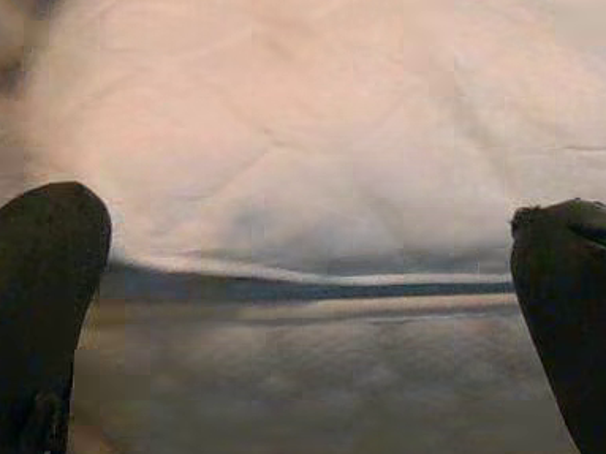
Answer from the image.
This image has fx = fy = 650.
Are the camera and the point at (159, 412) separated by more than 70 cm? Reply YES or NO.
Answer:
NO
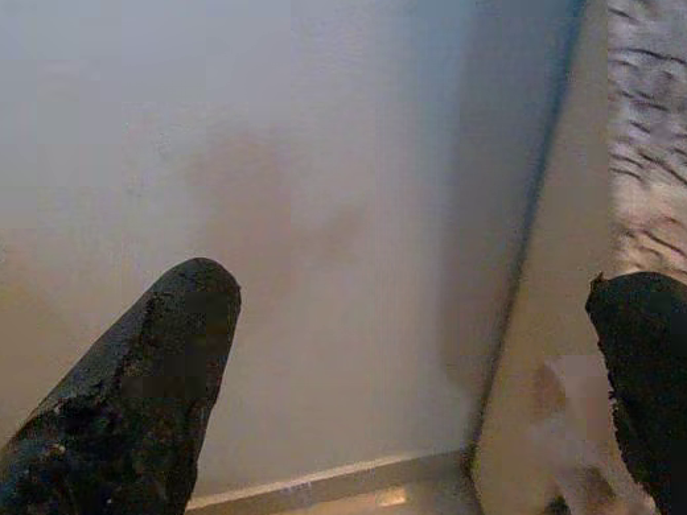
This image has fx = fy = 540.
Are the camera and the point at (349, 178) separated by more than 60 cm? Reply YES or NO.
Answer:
NO
